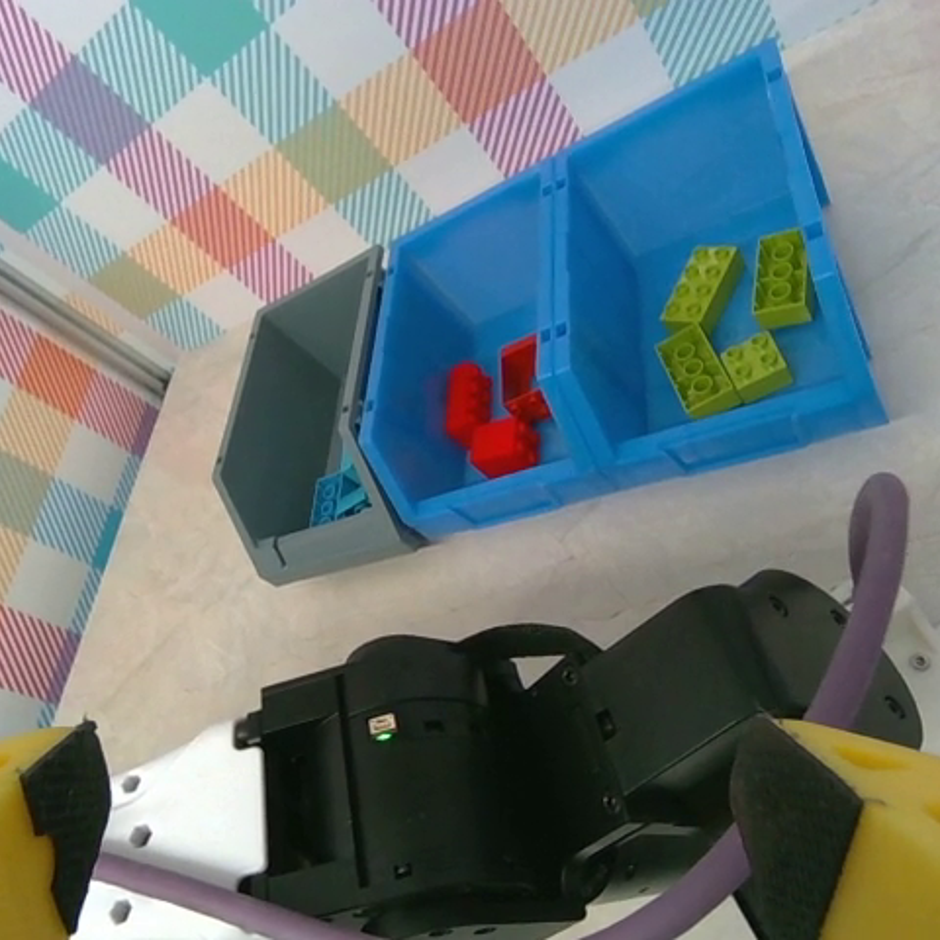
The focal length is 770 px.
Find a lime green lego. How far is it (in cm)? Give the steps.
Pixel: (700, 380)
Edges: (673, 385), (720, 361)
Size in the image = √((720 - 673)² + (385 - 361)²) = 53 px
Real size ≈ 3.2 cm
Depth = focal length · real size / size in the image = 770 · 3.2 / 53 = 46.5 cm
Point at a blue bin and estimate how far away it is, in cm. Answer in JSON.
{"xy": [709, 167], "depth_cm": 53.3}
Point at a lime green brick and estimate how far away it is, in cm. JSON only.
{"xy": [756, 367], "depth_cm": 47.1}
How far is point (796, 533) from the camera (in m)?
0.43
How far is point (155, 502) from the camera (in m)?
0.93
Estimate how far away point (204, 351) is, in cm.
104.1
